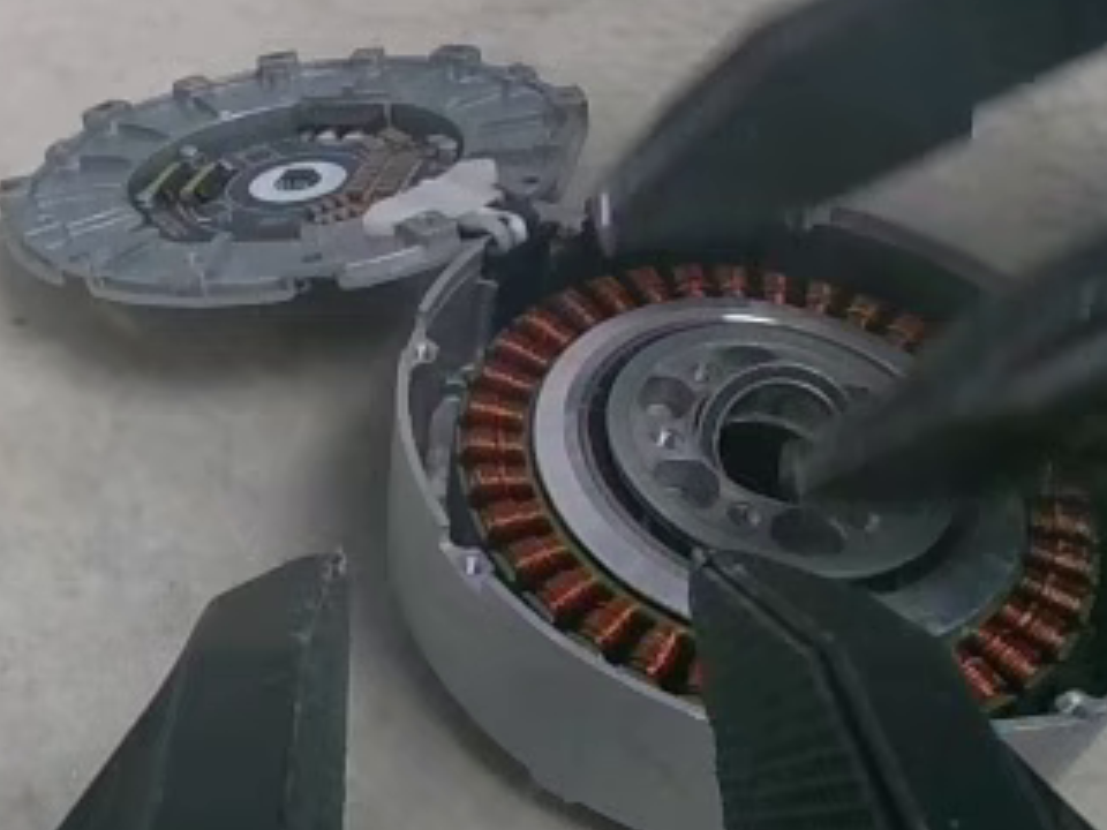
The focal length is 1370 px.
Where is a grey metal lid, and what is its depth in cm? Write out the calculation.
Position in the image: (226, 191)
Edge pixels: (2, 217), (584, 130)
Size in the image = √((584 - 2)² + (217 - 130)²) = 588 px
True size ≈ 7.1 cm
Distance = focal length · true size / size in the image = 1370 · 7.1 / 588 = 16.5 cm
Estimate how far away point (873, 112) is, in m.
0.150
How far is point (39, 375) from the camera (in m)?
0.161
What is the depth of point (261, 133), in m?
0.187
